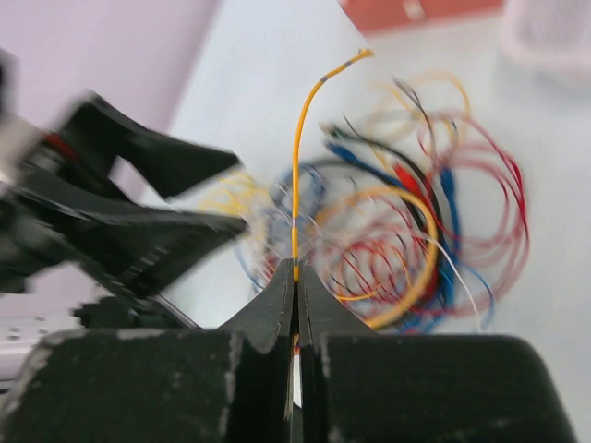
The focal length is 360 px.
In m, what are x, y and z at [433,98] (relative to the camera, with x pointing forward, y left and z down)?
(0.420, -0.157, -0.147)

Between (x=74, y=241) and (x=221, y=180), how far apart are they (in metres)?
0.442

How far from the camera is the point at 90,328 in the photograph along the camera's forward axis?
483 mm

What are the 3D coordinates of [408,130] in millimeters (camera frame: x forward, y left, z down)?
(430, -130, -111)

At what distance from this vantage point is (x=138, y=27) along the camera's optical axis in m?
0.726

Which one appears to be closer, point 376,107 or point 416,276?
point 416,276

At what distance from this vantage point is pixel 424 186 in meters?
0.390

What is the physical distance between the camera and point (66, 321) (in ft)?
1.554

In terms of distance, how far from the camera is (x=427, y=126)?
16.39 inches

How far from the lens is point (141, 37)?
0.736 m

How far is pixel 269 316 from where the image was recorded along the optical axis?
85 mm

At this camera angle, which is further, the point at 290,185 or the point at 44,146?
the point at 290,185

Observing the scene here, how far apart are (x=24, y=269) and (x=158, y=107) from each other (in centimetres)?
63.7

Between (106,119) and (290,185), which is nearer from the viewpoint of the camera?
(106,119)

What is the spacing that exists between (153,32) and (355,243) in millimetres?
649

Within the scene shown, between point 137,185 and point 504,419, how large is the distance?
0.865m

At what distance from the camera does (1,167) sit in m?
0.195

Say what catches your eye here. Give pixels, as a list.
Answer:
- thin yellow wire (295, 185)
